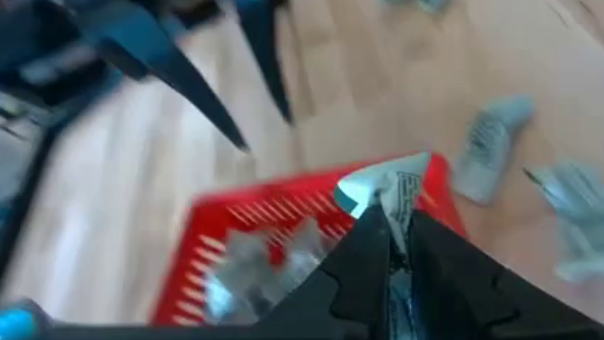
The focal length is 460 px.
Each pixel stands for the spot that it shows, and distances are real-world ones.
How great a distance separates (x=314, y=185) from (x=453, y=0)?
0.574 ft

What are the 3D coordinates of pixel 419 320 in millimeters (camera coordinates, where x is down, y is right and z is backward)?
(29, 22, -87)

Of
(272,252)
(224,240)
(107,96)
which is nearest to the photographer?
(272,252)

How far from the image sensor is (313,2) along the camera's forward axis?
41.5cm

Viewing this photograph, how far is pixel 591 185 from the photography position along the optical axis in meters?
0.174

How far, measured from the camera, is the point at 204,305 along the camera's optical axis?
252mm

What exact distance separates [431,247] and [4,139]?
4544 millimetres

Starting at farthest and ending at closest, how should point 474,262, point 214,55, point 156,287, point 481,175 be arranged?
point 214,55
point 156,287
point 481,175
point 474,262

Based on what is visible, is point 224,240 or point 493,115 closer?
point 493,115

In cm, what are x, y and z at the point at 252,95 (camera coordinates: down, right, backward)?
(-6.5, -4.2, -40.4)

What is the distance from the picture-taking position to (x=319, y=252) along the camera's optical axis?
0.706ft

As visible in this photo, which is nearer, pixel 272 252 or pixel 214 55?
pixel 272 252

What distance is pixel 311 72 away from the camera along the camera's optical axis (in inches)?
14.24

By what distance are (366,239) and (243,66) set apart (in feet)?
1.236

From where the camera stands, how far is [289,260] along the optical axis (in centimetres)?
22.5

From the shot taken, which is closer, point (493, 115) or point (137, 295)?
point (493, 115)

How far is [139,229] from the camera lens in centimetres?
41.1

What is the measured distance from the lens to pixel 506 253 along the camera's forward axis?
0.195m

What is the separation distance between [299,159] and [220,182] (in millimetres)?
79

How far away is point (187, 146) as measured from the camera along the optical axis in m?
0.431

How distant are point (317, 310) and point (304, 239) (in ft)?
0.544

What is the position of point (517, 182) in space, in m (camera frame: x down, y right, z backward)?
(0.006, 0.101, -0.207)

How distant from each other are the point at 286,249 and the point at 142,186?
0.253 m
